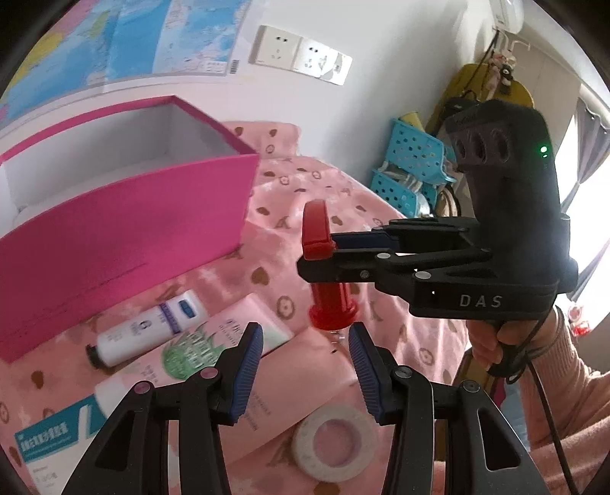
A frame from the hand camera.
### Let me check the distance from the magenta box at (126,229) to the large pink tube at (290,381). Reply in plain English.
Best guess: 14.4 centimeters.

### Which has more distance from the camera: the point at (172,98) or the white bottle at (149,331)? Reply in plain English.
Farther: the point at (172,98)

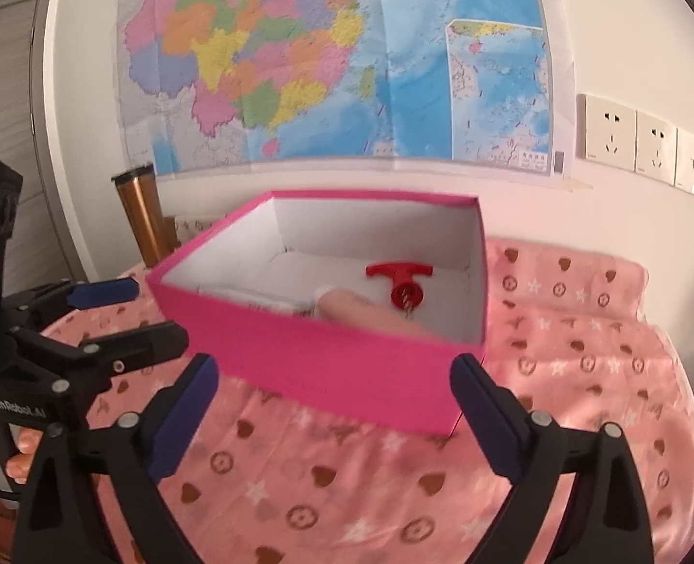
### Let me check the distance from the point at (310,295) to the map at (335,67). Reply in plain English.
Best guess: 30.4 centimeters.

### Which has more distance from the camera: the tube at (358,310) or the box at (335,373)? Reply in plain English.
Farther: the tube

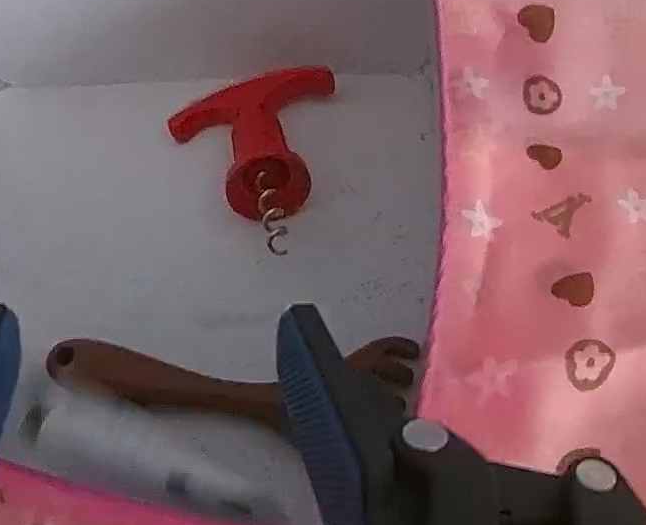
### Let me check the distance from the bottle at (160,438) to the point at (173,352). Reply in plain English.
Best guess: 3.5 centimeters.

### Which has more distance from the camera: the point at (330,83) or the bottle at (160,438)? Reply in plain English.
Farther: the point at (330,83)

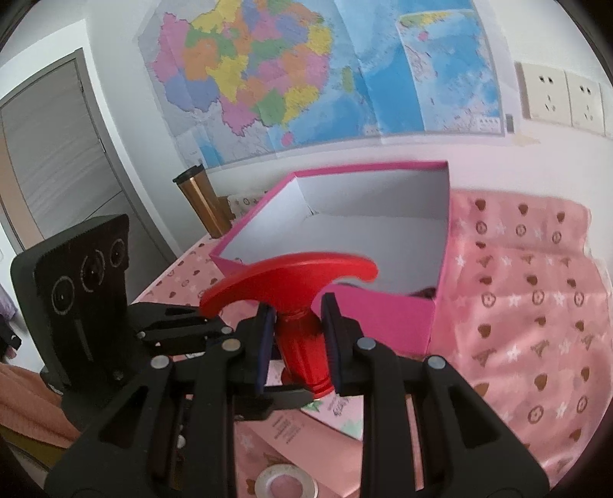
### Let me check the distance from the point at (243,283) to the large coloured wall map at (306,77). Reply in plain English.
Best guess: 38.6 centimeters.

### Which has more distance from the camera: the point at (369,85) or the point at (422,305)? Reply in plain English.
Farther: the point at (369,85)

